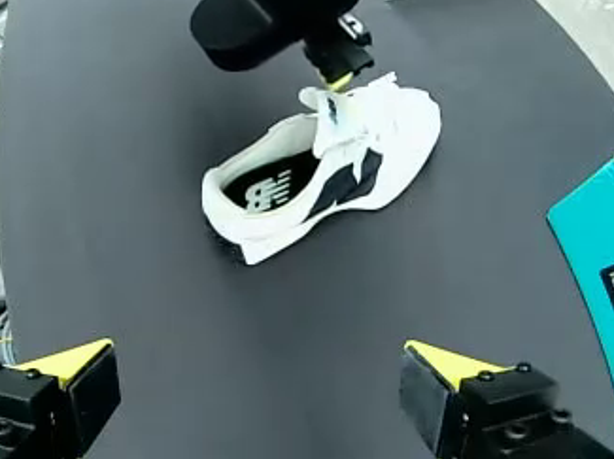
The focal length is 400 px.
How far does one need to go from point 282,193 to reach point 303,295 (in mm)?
110

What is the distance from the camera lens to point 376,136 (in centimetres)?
38.7

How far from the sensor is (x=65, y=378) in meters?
0.082

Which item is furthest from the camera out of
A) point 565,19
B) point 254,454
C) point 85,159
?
point 565,19

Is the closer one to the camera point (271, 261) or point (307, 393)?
point (307, 393)

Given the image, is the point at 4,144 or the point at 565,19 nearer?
the point at 4,144

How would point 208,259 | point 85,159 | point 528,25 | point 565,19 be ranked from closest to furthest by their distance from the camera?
point 208,259
point 85,159
point 528,25
point 565,19

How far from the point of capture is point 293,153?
1.364 feet

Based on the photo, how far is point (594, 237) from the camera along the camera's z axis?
36.1cm

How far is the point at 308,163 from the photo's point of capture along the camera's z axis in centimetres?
41.8

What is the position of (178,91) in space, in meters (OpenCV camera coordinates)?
(-0.173, -0.189, 0.499)

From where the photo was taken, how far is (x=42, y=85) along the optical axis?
0.515 m

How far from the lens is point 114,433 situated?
366mm

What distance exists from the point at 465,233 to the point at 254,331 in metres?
0.261

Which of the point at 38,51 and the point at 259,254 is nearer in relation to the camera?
the point at 259,254

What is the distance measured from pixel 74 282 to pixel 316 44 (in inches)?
15.08

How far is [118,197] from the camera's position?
452 mm

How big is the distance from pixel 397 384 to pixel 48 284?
1.404 feet

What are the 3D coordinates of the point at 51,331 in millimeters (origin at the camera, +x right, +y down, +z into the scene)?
(-305, 131, 399)

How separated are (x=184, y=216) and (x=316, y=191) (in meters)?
0.172

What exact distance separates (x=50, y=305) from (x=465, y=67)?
64.6 centimetres

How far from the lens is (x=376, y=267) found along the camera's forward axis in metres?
0.425

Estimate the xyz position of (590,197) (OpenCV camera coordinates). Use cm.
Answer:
(31.0, -2.8, 35.0)
